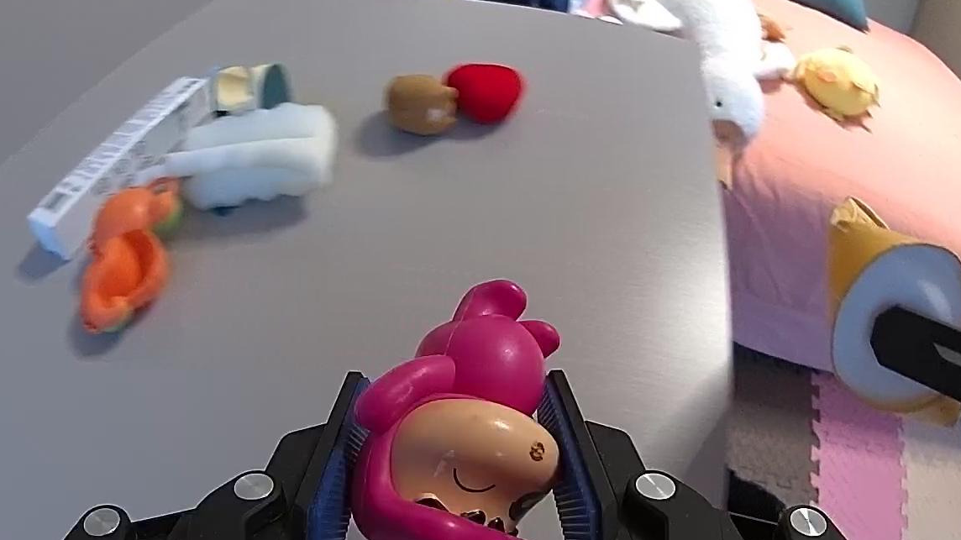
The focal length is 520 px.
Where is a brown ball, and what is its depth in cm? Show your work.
Pixel: (420, 103)
Endpoints: (386, 105), (455, 105)
Size in pixels = 455 - 386 = 69 px
Physical size ~ 3.7 cm
Depth = focal length * physical size / size in pixels = 520 * 3.7 / 69 = 27.9 cm
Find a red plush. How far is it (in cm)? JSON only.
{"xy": [490, 88], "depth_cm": 28.0}
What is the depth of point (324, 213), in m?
0.243
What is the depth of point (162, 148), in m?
0.272
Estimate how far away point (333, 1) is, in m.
0.439
